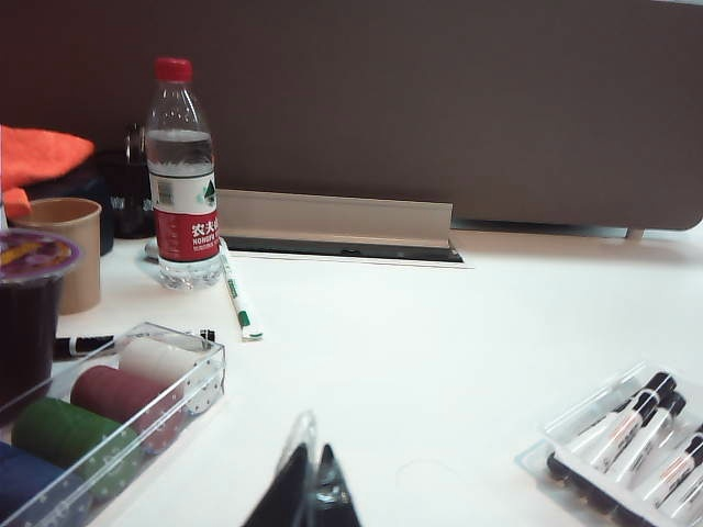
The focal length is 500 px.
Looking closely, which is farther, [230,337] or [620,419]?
[230,337]

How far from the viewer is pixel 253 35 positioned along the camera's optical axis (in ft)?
2.065

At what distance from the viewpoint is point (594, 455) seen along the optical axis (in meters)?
0.319

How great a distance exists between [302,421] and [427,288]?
0.268 meters

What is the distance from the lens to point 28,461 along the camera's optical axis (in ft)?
0.846

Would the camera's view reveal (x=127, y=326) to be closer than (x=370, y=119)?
Yes

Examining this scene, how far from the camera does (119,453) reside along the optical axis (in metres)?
0.279

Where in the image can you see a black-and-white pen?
[82,346]

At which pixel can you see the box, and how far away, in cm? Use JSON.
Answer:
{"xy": [571, 417], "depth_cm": 37.2}

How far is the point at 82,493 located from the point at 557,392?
34.0 centimetres

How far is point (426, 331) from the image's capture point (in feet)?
1.601

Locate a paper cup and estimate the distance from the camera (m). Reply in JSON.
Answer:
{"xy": [66, 247], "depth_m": 0.330}

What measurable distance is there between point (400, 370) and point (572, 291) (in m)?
0.292

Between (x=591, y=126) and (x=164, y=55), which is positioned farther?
(x=591, y=126)

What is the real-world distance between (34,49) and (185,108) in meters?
0.322

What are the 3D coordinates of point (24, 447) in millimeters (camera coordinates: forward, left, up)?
(276, 186, -101)

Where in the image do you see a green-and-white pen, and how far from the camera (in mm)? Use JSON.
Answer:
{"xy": [238, 298], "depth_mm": 510}

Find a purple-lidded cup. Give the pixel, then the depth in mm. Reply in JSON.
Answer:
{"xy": [28, 318], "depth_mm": 304}

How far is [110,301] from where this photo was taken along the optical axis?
497mm

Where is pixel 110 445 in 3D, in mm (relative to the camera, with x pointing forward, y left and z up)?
(275, 137, -99)

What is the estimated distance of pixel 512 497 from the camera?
1.004 feet

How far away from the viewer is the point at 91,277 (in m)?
0.474

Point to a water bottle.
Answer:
[181,177]
